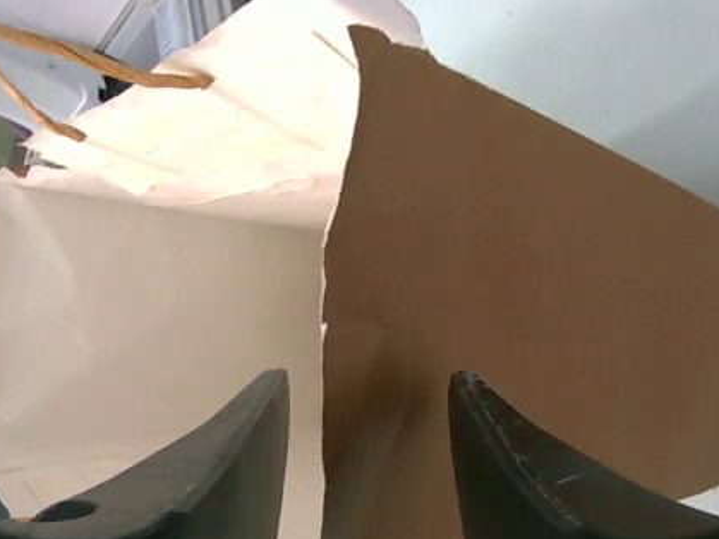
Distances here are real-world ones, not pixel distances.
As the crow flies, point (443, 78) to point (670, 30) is 26.2 centimetres.
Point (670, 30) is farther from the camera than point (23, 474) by 5.1 centimetres.
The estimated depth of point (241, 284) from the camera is 34.4 centimetres.
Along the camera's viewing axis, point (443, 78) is 14.6 centimetres out.
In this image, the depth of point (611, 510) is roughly 7.2 centimetres.
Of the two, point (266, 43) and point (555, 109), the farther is point (555, 109).
